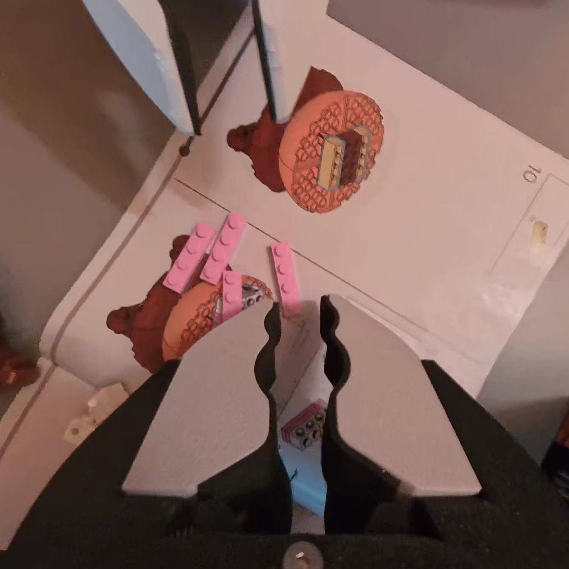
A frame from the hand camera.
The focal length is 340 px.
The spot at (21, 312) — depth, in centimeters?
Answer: approximately 15.8 centimeters
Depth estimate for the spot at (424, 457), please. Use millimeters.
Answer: approximately 63 millimeters
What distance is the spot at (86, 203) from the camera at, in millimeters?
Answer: approximately 164 millimeters
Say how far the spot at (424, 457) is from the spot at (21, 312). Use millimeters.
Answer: approximately 174 millimeters
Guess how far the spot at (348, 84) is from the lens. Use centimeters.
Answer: approximately 16.6 centimeters
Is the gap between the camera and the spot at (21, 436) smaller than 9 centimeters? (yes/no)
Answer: no
